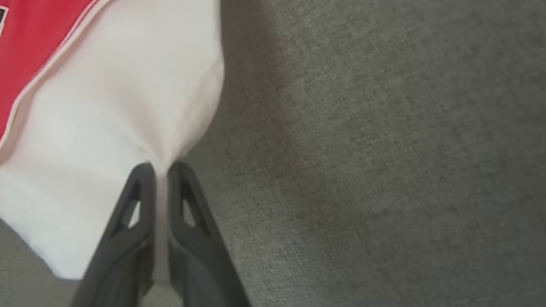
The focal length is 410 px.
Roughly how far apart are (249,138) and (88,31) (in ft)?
0.219

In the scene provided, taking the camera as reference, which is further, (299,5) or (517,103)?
(299,5)

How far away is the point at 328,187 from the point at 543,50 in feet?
0.189

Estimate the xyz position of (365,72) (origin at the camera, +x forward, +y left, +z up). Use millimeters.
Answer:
(114, -24, 21)

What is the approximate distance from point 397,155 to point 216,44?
2.24 inches

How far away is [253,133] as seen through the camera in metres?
0.133

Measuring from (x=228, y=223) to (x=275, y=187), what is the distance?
2.3 cm

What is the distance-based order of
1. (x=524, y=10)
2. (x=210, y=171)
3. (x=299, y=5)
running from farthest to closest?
(x=210, y=171) > (x=299, y=5) > (x=524, y=10)

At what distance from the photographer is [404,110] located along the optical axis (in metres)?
0.111

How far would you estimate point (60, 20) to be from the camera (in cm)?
14.9

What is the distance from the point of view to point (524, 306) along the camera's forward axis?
0.109m

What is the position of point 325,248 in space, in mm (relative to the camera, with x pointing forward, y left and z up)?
(127, -15, -28)

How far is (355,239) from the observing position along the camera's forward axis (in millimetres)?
122

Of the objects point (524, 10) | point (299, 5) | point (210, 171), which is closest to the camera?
point (524, 10)

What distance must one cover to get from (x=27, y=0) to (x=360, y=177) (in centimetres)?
16.0

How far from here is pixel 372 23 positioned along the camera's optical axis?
112 millimetres

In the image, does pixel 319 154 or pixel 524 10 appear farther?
pixel 319 154

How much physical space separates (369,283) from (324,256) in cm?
1.4

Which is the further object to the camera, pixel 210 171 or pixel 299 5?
pixel 210 171

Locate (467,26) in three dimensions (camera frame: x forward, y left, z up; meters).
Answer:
(0.102, -0.043, 0.029)

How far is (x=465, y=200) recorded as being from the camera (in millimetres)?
107

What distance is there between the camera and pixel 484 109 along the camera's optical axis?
103 millimetres

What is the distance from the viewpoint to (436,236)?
114 mm
